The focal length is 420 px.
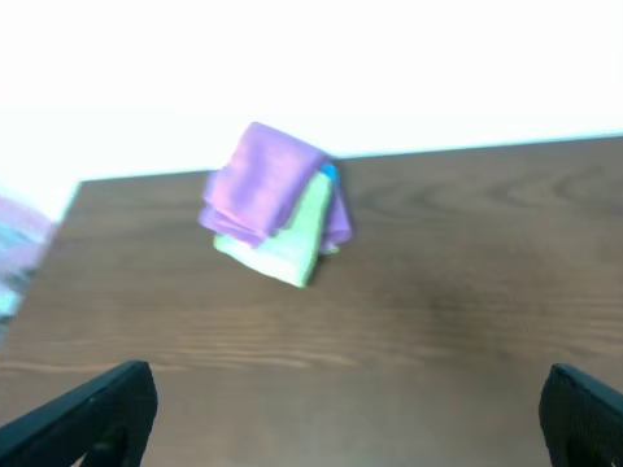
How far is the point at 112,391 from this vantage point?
0.082 m

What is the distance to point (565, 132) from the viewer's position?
65.7 cm

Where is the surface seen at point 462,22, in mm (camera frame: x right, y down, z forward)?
(202, -281, 545)

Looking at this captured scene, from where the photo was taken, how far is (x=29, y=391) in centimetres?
57.3

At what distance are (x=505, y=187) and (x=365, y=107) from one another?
24.8cm

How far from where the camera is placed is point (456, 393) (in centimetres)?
46.2

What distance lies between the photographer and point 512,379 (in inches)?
17.99

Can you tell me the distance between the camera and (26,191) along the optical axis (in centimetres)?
88.5

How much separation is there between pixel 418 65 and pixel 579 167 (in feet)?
0.944

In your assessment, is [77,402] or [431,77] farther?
[431,77]

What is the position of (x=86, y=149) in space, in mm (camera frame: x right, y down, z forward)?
(-400, -150, 782)

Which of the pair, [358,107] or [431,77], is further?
[358,107]

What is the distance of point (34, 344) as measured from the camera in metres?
0.613

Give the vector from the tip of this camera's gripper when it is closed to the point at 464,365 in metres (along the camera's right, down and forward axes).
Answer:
(0.171, 0.120, 0.382)

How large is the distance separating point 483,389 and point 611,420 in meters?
0.440

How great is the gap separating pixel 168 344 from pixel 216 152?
0.344 meters

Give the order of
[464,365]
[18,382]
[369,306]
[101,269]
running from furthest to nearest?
[101,269], [18,382], [369,306], [464,365]

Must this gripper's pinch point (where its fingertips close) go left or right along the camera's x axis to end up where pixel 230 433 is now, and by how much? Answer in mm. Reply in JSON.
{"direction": "left", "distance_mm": 99}

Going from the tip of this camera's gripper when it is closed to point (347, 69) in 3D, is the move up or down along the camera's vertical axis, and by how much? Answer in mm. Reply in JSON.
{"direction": "up", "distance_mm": 275}

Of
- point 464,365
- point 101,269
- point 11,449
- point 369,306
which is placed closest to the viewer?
point 11,449

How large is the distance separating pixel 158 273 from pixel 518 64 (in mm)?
605

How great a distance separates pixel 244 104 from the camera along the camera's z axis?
67.6cm

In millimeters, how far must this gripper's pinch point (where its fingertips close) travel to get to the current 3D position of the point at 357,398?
420

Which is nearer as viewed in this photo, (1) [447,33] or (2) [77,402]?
(2) [77,402]

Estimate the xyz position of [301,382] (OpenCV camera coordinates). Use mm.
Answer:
(-11, 178, 506)

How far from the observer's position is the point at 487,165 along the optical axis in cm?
63.9

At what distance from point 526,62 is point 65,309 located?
0.754 metres
